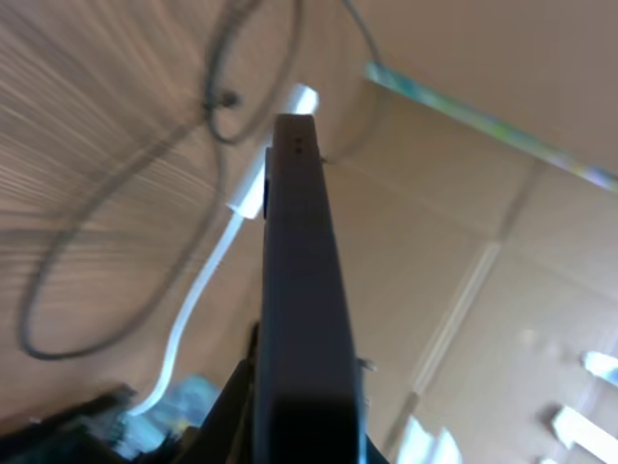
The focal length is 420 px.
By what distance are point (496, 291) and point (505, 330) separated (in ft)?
0.278

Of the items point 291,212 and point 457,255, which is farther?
point 457,255

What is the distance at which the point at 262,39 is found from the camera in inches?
17.23

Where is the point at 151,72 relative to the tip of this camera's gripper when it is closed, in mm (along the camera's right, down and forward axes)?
(-111, -151, 207)

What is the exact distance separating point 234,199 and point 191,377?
479mm

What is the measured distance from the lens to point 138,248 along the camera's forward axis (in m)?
0.411

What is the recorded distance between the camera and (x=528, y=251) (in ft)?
3.103

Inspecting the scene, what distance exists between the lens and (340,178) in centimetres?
100.9

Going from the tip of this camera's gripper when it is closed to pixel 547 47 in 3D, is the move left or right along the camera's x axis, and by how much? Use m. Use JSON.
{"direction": "right", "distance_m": 0.383}

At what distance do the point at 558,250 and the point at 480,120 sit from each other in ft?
1.098

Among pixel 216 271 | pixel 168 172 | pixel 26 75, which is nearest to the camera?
pixel 26 75

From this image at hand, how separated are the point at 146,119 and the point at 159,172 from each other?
66 mm

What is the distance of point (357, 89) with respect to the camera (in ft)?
3.322

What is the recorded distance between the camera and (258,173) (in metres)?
0.599

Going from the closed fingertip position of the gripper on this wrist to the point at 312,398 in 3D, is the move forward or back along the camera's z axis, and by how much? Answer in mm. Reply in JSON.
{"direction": "back", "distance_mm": 41}

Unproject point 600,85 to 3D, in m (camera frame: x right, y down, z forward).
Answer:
(0.473, -0.238, 0.698)

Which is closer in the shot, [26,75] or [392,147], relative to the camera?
[26,75]

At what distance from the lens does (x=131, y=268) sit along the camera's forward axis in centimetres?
42.0

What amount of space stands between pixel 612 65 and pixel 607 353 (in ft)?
1.955

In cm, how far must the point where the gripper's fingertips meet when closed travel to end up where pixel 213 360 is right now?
93.1

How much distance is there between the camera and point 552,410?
0.902m

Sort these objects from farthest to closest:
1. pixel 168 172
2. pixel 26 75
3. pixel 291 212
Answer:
pixel 168 172, pixel 26 75, pixel 291 212

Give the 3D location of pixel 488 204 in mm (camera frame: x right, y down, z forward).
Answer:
(406, -63, 967)

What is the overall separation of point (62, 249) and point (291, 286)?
0.299 m

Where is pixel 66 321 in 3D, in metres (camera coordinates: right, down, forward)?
(-0.213, 0.079, 0.355)

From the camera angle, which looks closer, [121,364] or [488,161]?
[121,364]

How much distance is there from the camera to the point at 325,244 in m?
0.079
